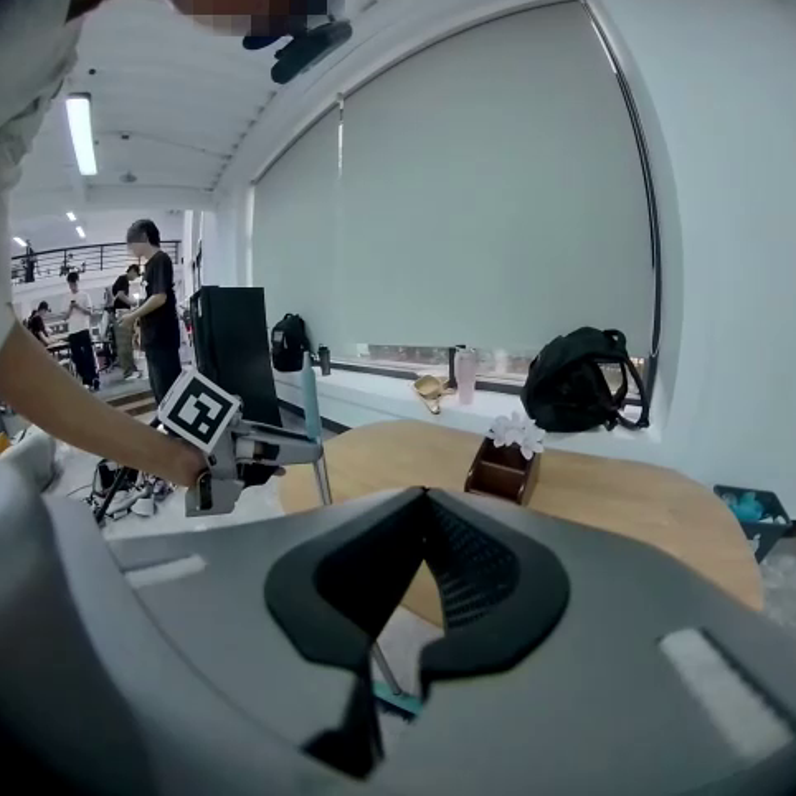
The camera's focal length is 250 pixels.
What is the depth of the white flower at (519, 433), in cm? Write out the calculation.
Real size ~ 10.5 cm
Endpoints: (493, 423), (543, 443)
Apparent size = sqrt((543 - 493)**2 + (443 - 423)**2) = 54 px
Distance from the camera = focal length * real size / apparent size = 250 * 10.5 / 54 = 48.6 cm
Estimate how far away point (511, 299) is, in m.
1.06
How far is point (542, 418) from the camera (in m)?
0.83
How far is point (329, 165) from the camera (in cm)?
146.4
